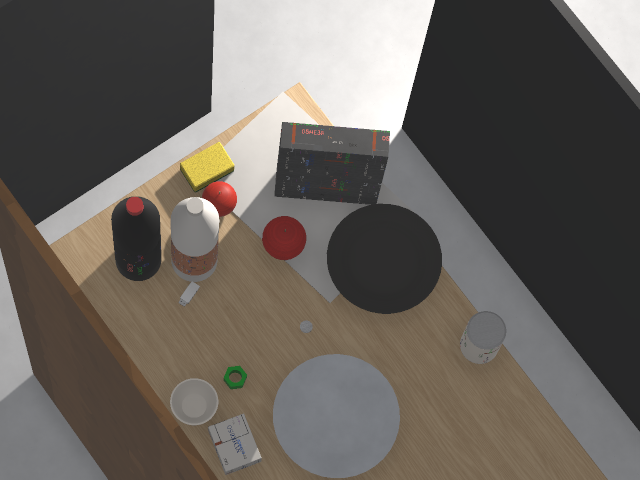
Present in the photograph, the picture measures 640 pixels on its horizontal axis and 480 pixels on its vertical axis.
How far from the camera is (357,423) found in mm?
3937

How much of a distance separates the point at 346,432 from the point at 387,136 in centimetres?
56.0

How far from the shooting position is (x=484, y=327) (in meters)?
3.901

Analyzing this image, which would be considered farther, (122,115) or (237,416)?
(122,115)

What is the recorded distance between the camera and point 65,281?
344.1cm

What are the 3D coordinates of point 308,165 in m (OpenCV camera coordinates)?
(-0.021, -0.138, 3.899)

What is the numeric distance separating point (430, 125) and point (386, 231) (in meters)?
0.780

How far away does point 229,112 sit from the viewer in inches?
195.50

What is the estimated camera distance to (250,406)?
12.925 ft

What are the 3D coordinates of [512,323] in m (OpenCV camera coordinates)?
(0.443, 0.192, 4.842)

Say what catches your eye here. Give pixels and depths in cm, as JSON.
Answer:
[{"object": "box", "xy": [234, 444], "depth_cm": 388.2}, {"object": "can", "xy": [483, 337], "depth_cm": 389.5}]

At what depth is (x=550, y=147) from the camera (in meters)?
4.235

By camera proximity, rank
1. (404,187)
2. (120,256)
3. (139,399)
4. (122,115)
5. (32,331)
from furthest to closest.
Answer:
(404,187)
(122,115)
(32,331)
(120,256)
(139,399)

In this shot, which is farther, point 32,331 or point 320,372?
point 32,331

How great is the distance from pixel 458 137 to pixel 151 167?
0.741 meters

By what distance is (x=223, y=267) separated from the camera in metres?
4.023

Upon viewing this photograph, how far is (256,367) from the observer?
396.4cm

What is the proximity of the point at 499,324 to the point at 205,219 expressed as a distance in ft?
1.930
